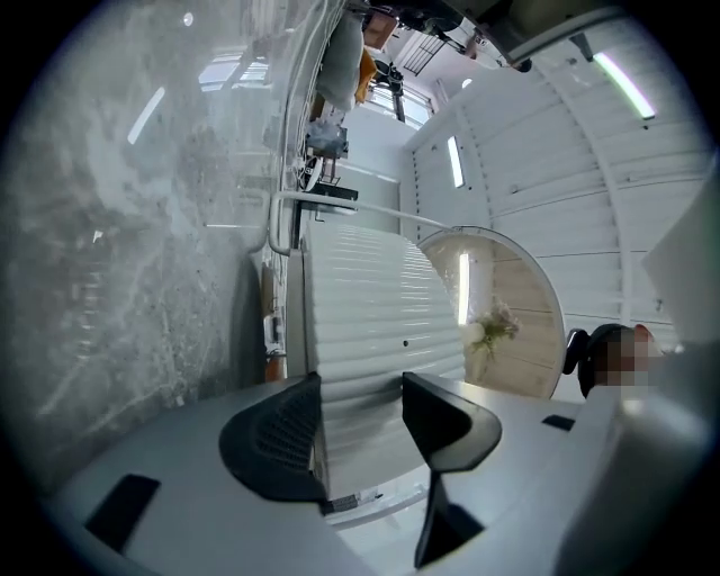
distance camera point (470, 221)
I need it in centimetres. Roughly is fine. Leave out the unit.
258
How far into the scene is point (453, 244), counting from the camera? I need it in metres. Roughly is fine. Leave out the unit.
0.39
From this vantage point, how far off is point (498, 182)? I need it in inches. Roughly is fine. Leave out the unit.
78
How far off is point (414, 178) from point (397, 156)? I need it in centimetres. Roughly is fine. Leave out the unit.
75
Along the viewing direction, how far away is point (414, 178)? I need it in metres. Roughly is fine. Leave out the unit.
4.00
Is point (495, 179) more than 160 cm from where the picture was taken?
yes
